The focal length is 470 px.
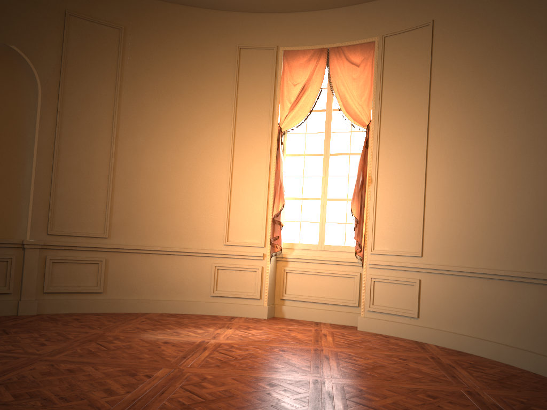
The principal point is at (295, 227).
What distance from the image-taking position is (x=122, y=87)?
248 inches

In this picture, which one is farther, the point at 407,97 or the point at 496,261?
the point at 407,97

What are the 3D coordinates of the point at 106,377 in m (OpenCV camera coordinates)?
(-1.33, 1.06, 3.33)

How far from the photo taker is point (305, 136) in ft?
21.9

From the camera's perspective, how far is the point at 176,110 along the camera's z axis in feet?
21.4

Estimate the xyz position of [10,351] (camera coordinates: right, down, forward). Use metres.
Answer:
(-2.33, 1.02, 3.88)

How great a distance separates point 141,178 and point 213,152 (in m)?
1.03

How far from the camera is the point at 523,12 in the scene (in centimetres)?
468

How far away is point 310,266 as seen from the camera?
21.5ft

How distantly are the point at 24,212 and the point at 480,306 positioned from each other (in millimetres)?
5353

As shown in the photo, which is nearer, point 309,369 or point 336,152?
point 309,369

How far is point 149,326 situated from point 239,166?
249cm

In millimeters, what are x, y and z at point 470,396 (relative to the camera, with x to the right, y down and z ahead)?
(1249, 1214, 3381)

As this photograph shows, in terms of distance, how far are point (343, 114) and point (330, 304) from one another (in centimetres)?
256

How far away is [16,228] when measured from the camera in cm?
577

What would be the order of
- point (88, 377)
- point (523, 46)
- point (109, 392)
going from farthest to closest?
point (523, 46) → point (88, 377) → point (109, 392)

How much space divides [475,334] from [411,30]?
12.1 feet

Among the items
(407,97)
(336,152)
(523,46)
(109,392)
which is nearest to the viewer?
(109,392)

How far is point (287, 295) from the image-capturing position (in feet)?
21.7

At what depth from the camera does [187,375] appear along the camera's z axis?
3493mm

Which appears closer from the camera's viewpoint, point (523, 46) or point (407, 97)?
point (523, 46)

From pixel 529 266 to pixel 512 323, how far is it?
22.7 inches

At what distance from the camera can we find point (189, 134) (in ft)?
21.5
